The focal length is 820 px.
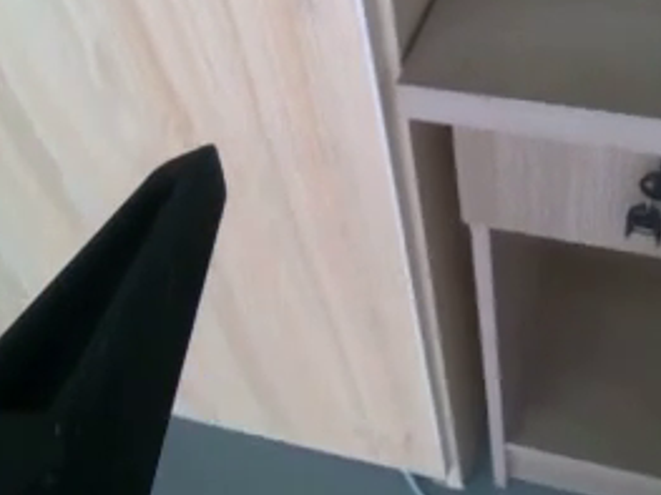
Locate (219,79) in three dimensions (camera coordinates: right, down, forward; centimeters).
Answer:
(-6.8, -10.8, 53.8)

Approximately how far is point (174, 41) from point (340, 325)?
1.022 ft

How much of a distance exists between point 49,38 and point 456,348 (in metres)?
0.437

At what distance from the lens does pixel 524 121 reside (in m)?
0.470

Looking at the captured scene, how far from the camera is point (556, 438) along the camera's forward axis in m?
0.915

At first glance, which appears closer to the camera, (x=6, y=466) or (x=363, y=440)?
(x=6, y=466)

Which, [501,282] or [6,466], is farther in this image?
[501,282]

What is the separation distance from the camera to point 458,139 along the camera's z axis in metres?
0.521

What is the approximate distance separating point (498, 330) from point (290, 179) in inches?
9.87

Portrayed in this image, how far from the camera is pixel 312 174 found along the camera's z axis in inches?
22.90

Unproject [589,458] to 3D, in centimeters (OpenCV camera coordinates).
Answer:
(28.9, 23.6, 89.5)

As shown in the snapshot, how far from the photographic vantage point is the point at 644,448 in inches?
34.87

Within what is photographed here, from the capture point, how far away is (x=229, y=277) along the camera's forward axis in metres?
0.734

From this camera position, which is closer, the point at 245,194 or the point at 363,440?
the point at 245,194

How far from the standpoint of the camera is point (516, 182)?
530mm

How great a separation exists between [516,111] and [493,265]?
0.689 ft

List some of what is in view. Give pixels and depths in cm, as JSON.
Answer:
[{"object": "drawer cabinet", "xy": [16, 38], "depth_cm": 57.8}]

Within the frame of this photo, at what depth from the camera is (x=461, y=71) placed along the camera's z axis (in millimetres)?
486
